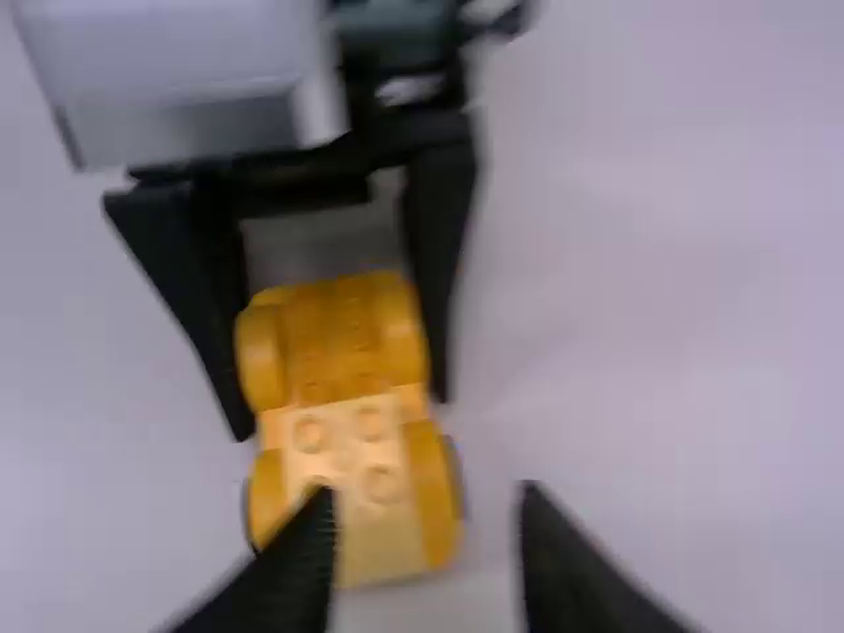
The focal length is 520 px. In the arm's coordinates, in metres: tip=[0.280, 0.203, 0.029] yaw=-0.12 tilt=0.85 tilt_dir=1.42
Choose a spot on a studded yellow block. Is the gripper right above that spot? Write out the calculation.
Studded yellow block: at (332, 361)
Going straight down, the gripper lands at: (424, 518)
Offset right in the image ~ -0.025 m
Offset up in the image ~ 0.043 m
Image right, in the arm's axes = (cos(yaw), sin(yaw)) = (cos(-0.12), sin(-0.12)) = (0.993, -0.120)
Image up, in the arm's axes = (-sin(yaw), cos(yaw)) = (0.120, 0.993)
Move = offset right * image right + offset up * image up = -0.025 * (0.993, -0.120) + 0.043 * (0.120, 0.993) = (-0.020, 0.046) m
New position = tip + move = (0.280, 0.203) + (-0.020, 0.046) = (0.260, 0.249) m
Length of the move = sqrt((-0.020)**2 + 0.046**2) = 0.050 m
Lined up (within 0.02 m)? 0.050 >= 0.02, so no
